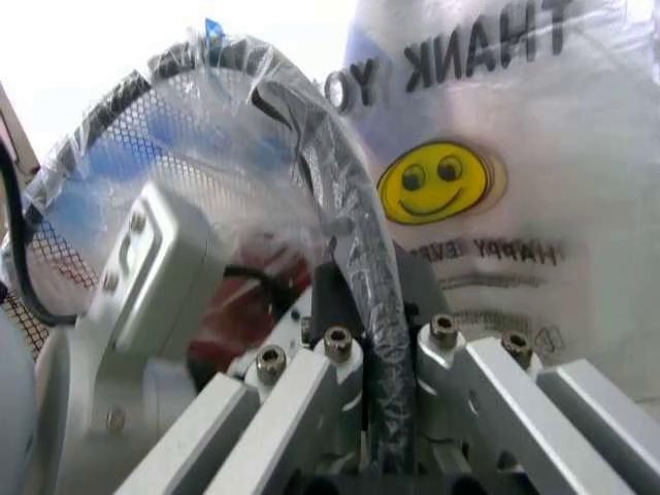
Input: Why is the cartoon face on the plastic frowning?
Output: It isn't frowning; the cartoon face is smiling.
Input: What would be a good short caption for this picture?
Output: Gripper at a plastic-draped mesh bin
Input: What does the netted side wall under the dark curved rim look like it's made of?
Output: Black metal mesh, it seems
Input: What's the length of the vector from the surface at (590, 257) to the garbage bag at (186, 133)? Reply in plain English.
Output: Straight-line distance, the surface at (590, 257) to the garbage bag at (186, 133): 309 mm.
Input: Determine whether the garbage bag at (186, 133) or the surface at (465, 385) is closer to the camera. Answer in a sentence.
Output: Comparing how far the garbage bag at (186, 133) and the surface at (465, 385) are from the camera, the nearer is the surface at (465, 385).
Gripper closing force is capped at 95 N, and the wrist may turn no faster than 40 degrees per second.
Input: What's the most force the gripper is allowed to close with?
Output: 95 N
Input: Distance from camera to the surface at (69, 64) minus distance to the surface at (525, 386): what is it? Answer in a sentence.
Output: Relative to the surface at (525, 386), the surface at (69, 64) is further back by 478 mm.
